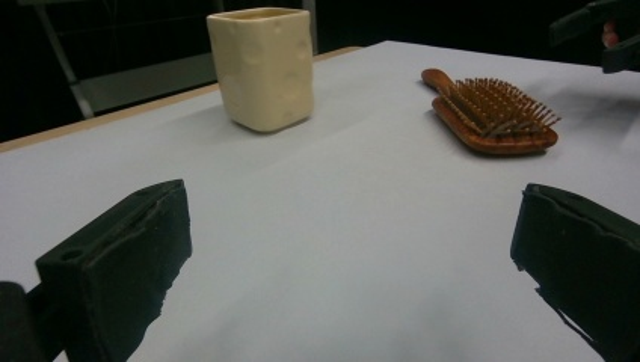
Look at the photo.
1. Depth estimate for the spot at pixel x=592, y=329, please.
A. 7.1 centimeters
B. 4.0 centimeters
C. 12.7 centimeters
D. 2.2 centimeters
A.
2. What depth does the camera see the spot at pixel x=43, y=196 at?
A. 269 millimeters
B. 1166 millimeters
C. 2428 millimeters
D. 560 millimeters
A.
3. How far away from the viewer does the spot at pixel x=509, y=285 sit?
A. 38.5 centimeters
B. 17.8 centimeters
B.
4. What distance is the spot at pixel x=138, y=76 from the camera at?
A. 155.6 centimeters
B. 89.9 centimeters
A.
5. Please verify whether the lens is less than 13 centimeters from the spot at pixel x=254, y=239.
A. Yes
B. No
B.
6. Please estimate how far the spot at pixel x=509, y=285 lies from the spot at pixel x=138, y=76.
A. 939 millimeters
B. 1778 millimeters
B.
